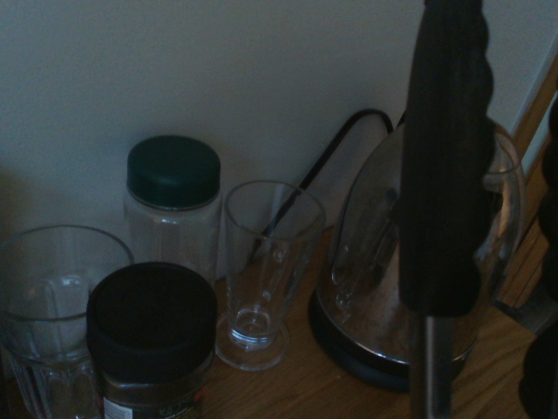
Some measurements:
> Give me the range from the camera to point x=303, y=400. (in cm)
44.2 cm
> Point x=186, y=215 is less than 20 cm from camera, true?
no
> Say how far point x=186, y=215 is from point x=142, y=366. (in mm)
112 mm
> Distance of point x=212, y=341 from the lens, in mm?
286 mm
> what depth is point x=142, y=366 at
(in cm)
26.0 cm
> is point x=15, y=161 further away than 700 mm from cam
no
